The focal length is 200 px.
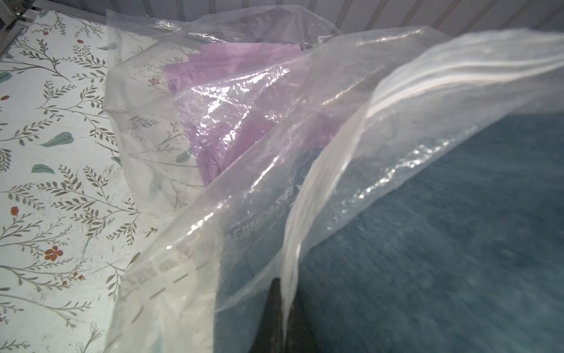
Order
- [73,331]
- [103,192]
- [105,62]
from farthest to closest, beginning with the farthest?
1. [105,62]
2. [103,192]
3. [73,331]

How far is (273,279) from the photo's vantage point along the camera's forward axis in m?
0.090

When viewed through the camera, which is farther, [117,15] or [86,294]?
[117,15]

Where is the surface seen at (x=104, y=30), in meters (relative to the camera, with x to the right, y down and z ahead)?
(-0.297, -0.228, 0.331)

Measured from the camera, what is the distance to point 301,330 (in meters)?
0.064

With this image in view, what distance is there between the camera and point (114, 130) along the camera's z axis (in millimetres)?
275

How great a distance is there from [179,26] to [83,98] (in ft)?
0.666

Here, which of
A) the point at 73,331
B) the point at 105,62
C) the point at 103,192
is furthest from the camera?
the point at 105,62

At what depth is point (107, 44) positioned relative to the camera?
0.322 meters

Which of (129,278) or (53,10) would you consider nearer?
(129,278)

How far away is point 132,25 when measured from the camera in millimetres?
351

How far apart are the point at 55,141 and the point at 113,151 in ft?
0.214

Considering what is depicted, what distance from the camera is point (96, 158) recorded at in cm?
25.7

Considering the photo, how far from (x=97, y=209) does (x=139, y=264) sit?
82 mm

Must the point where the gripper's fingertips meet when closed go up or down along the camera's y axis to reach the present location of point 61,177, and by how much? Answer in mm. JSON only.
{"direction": "up", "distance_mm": 49}

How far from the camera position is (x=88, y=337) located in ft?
0.642

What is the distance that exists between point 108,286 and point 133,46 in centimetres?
34.7

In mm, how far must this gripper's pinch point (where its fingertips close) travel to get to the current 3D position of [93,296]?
238

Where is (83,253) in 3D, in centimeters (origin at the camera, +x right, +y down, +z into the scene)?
(-21.9, 8.1, 21.8)

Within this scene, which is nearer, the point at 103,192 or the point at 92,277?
the point at 92,277

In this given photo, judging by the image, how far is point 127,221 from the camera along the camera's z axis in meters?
0.240

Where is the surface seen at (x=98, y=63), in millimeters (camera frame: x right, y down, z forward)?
(-284, -163, 306)

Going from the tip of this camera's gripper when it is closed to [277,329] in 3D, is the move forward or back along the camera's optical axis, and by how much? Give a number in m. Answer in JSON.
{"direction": "back", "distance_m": 0.029}

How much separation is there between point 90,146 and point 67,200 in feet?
0.229

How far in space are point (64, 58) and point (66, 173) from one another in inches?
7.08

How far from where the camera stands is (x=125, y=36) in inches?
13.26

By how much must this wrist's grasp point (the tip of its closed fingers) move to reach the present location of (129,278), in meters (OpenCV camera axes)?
(-0.168, 0.056, 0.123)
